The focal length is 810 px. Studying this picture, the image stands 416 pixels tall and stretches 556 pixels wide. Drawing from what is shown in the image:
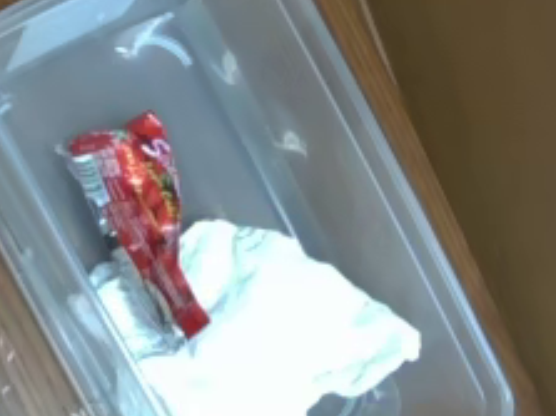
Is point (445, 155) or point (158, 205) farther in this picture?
point (445, 155)

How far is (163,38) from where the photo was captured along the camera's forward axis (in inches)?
20.23

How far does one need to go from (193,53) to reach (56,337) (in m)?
0.199

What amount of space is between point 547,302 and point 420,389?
0.135 metres

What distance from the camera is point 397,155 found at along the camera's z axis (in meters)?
0.612

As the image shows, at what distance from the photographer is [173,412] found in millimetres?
448

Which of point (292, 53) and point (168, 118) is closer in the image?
point (292, 53)

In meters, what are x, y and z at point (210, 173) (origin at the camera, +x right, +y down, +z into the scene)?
(-0.044, -0.022, 0.517)

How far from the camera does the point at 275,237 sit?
49.2 centimetres

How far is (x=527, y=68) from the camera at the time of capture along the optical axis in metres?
0.545

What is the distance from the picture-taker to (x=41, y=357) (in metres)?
0.442

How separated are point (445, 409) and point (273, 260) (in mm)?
134

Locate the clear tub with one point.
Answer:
[51, 95]

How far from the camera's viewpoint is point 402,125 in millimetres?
619

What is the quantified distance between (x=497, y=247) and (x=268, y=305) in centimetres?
21.4

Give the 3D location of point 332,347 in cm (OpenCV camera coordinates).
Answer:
(3.1, 8.2, 48.6)

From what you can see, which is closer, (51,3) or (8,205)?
(51,3)

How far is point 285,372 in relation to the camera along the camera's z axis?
47.5 cm
